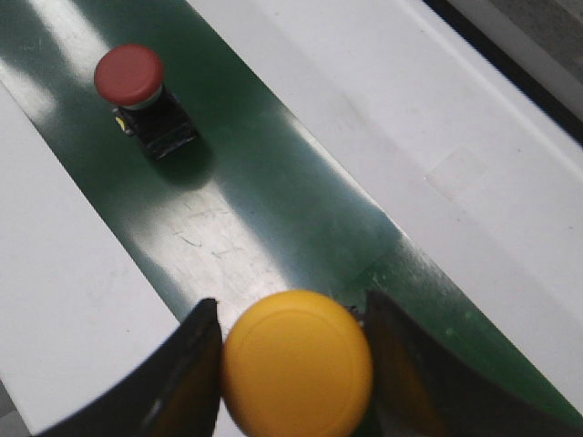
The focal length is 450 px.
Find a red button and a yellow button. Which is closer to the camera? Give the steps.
Red button: pixel (128, 77), depth ≈ 25.2 cm
Yellow button: pixel (298, 361), depth ≈ 9.4 cm
Comparison: 9.4 < 25.2
Answer: yellow button
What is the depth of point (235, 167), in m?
0.309
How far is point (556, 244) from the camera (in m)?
0.351
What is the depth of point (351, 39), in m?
0.416
